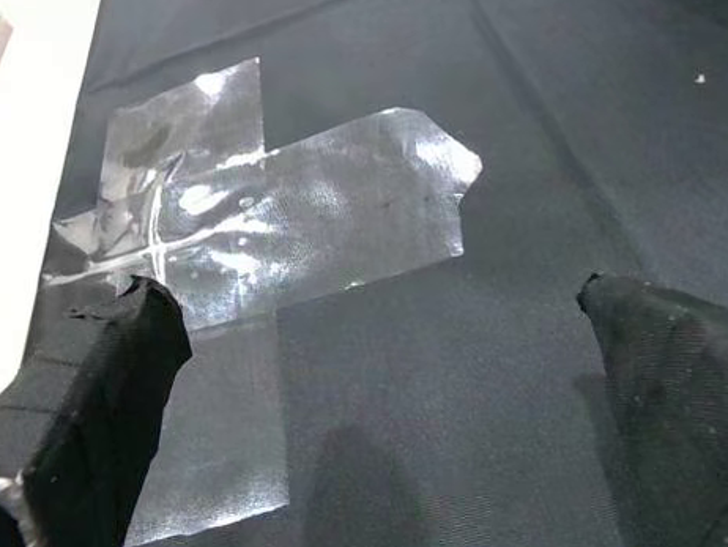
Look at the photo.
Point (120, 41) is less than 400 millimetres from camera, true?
Yes.

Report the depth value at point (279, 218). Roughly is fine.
184 millimetres.

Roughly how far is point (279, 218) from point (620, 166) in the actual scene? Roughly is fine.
90 millimetres.

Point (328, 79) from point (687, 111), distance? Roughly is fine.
110 millimetres.

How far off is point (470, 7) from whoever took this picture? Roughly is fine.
216 millimetres.

